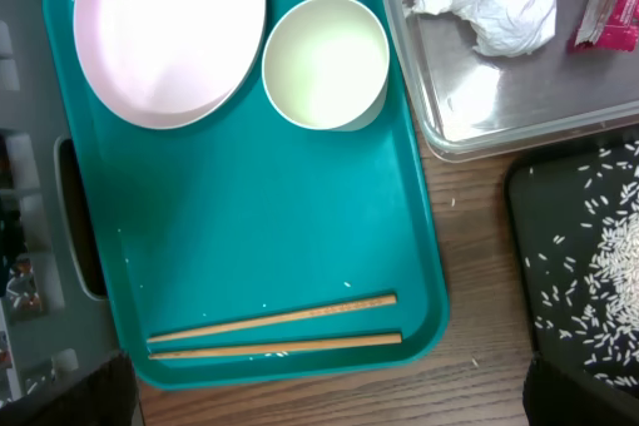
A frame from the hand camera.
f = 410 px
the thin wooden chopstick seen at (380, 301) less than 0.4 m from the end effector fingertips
Yes
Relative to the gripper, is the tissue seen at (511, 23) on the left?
No
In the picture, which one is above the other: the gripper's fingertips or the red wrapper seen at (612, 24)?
The red wrapper seen at (612, 24)
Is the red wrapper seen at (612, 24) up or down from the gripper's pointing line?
up
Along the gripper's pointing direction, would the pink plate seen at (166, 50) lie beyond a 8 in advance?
Yes
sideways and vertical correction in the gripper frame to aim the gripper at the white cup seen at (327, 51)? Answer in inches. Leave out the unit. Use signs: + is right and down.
-0.1, -2.5
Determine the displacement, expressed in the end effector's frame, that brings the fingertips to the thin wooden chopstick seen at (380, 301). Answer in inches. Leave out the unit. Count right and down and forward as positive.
1.6, 4.7, 7.7
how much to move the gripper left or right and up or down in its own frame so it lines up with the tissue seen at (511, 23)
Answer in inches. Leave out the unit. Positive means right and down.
4.4, -3.2
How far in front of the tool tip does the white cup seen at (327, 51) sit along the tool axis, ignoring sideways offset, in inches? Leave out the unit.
7.4
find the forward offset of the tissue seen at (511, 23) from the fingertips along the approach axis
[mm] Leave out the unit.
207
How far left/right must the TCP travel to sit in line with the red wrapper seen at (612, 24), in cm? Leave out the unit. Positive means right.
16.0
